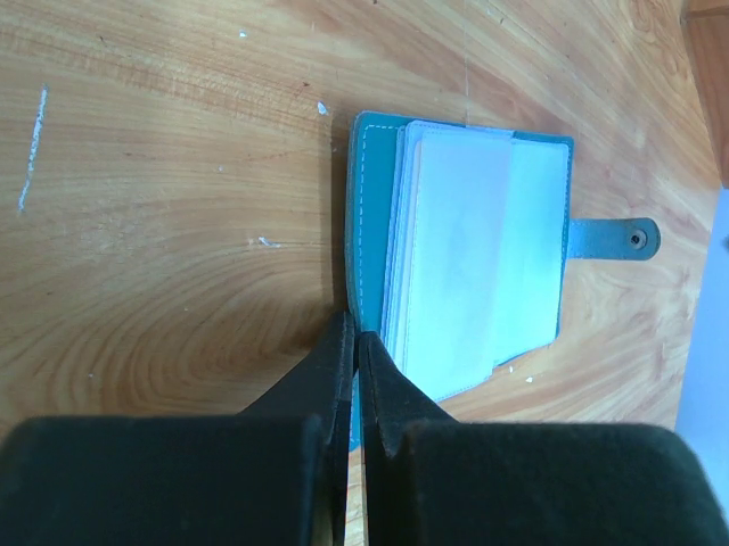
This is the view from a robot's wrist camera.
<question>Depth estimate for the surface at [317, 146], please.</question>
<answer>Around 0.135 metres.</answer>
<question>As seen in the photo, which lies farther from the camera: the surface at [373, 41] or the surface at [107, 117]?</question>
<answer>The surface at [373, 41].</answer>
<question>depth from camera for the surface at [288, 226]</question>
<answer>Around 0.132 metres.</answer>
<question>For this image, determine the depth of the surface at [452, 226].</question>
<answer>Around 0.169 metres.</answer>
